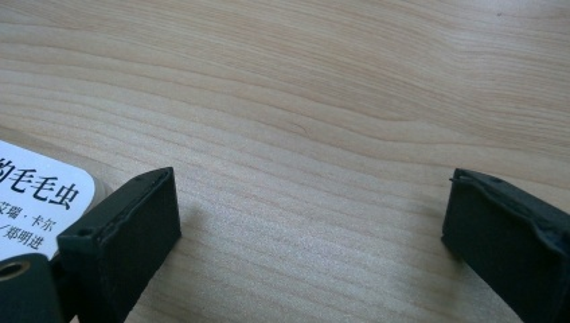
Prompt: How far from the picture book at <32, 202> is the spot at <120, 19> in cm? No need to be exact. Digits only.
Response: 10

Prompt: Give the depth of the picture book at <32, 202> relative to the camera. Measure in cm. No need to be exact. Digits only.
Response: 9

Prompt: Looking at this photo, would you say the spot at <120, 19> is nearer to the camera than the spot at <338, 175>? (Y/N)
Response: N

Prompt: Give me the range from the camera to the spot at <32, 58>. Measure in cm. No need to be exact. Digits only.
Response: 14

